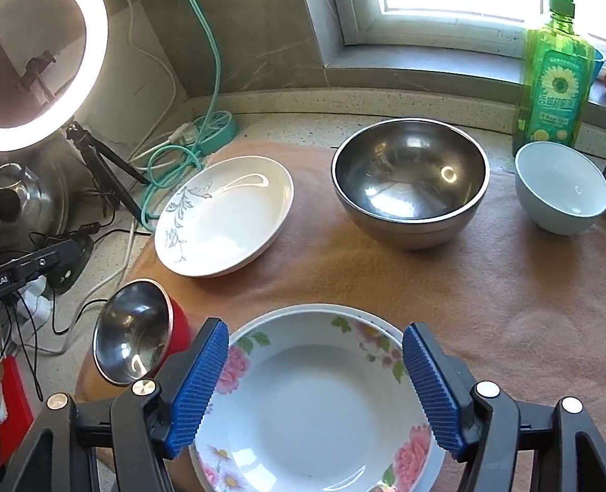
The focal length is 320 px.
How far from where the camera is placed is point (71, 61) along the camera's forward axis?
309 mm

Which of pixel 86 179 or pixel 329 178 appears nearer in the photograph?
pixel 329 178

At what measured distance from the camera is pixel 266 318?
264mm

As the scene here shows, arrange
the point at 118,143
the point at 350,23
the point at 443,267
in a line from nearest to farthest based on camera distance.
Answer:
the point at 443,267, the point at 350,23, the point at 118,143

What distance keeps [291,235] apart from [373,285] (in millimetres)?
107

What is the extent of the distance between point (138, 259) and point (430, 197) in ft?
1.18

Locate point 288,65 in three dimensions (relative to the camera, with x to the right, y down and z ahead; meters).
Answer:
(-0.028, -0.315, 0.490)

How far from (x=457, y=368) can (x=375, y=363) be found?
14.6 cm

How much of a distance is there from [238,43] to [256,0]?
0.10 meters

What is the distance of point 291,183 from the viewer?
0.34 m

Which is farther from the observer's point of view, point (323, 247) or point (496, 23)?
point (496, 23)

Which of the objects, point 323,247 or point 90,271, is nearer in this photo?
point 323,247

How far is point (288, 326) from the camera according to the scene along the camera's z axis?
248mm

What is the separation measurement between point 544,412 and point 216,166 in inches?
16.78

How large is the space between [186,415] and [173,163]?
55.0cm

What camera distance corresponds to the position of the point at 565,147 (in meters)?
0.24

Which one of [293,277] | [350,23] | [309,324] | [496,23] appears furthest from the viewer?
[350,23]

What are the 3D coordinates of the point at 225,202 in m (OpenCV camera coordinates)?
(-0.100, -0.056, 0.399)

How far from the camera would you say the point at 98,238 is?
0.51m

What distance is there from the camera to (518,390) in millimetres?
191

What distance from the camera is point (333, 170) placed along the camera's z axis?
280mm

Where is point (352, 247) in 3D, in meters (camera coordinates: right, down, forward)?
(0.048, 0.001, 0.310)

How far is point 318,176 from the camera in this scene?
0.39 m
